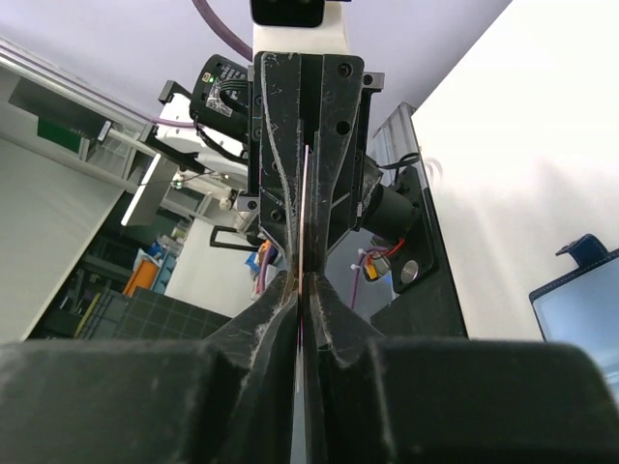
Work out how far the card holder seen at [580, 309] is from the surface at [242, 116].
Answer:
0.279m
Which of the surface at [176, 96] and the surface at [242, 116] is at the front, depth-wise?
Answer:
The surface at [242, 116]
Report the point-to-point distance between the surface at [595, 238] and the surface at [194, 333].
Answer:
1.872m
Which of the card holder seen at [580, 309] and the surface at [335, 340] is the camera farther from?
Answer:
The card holder seen at [580, 309]
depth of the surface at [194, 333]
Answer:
1.896m
